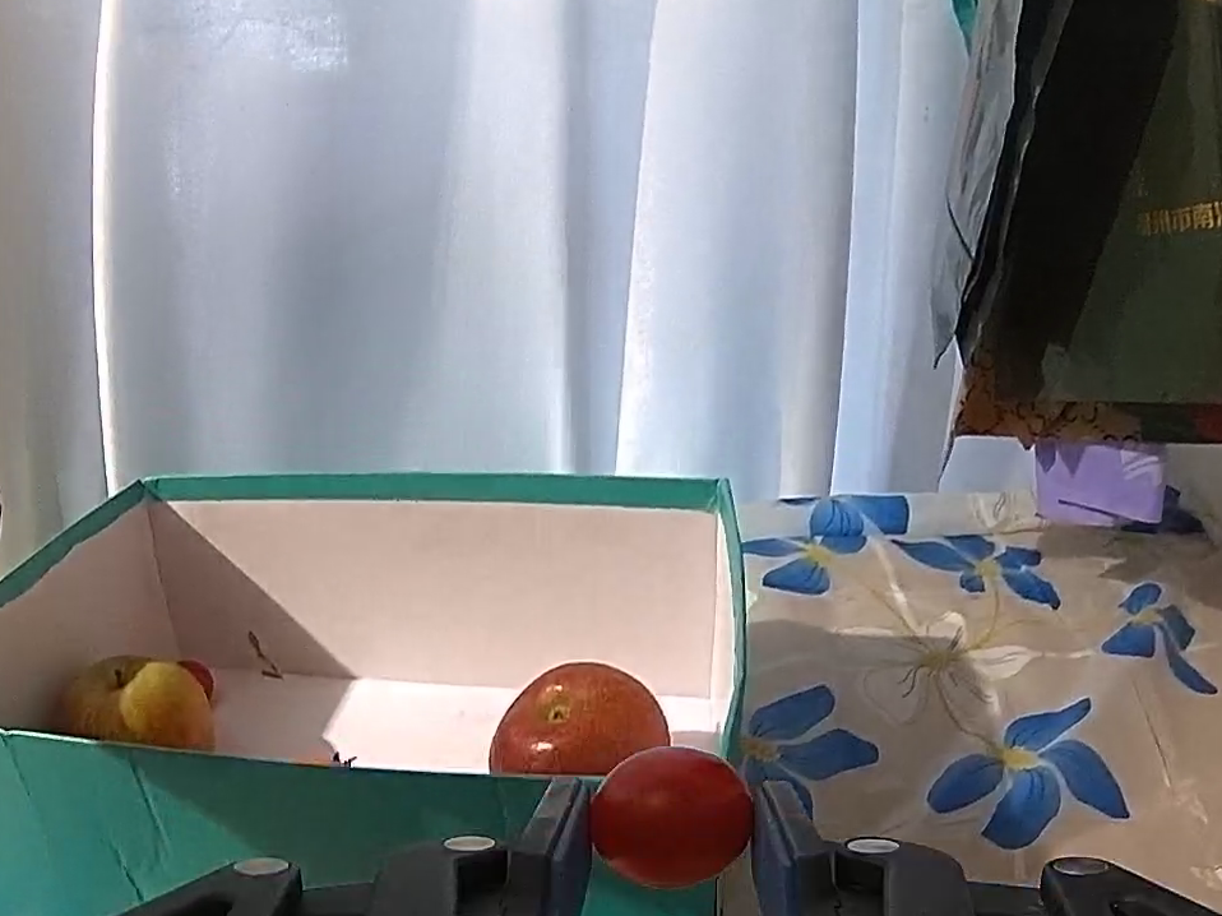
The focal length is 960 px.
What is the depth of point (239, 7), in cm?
43.2
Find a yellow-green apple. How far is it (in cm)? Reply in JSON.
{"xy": [140, 702], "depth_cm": 32.6}
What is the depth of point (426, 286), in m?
0.554
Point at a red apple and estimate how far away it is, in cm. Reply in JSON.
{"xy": [581, 718], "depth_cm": 33.7}
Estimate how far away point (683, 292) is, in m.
0.581
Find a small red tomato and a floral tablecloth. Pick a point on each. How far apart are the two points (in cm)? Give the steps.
Small red tomato: at (672, 817), depth ~ 12.9 cm
Floral tablecloth: at (1104, 687), depth ~ 41.4 cm
Difference across the image ~ 20.6 cm
Depth difference = 41.4 - 12.9 = 28.5 cm
Total distance = sqrt(difference across the image**2 + depth difference**2) = sqrt(20.6**2 + 28.5**2) = 35.2 cm
